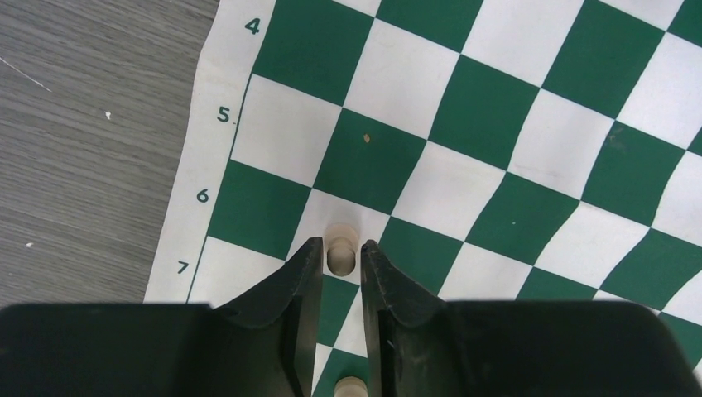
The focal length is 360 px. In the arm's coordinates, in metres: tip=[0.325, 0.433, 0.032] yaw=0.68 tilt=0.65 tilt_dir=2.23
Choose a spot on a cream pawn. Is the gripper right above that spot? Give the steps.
Cream pawn: pixel (340, 258)
Going straight down, the gripper lands at: (339, 246)
Offset right in the picture ≈ 0.000 m
Offset up in the picture ≈ -0.001 m
Picture right, in the arm's axes = (cos(yaw), sin(yaw)) = (cos(0.68), sin(0.68)) = (0.778, 0.629)
Picture up, in the arm's axes = (-sin(yaw), cos(yaw)) = (-0.629, 0.778)
Move = offset right * picture right + offset up * picture up = 0.000 * (0.778, 0.629) + (-0.001) * (-0.629, 0.778) = (0.001, -0.001) m
Target = tip + move = (0.325, 0.433) + (0.001, -0.001) = (0.326, 0.432) m
Length of the move = sqrt(0.001^2 + (-0.001)^2) = 0.001 m
Lined up (within 0.02 m)? 0.001 < 0.02, so yes
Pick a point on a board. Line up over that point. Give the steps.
Board: pixel (488, 107)
Going straight down, the gripper lands at: (339, 246)
Offset right in the picture ≈ 0.062 m
Offset up in the picture ≈ 0.056 m
Picture right, in the arm's axes = (cos(yaw), sin(yaw)) = (cos(0.68), sin(0.68)) = (0.778, 0.629)
Picture up, in the arm's axes = (-sin(yaw), cos(yaw)) = (-0.629, 0.778)
Move = offset right * picture right + offset up * picture up = 0.062 * (0.778, 0.629) + 0.056 * (-0.629, 0.778) = (0.013, 0.083) m
Target = tip + move = (0.325, 0.433) + (0.013, 0.083) = (0.338, 0.516) m
Length of the move = sqrt(0.013^2 + 0.083^2) = 0.084 m
Lined up before the move (within 0.02 m)? 0.084 >= 0.02, so no
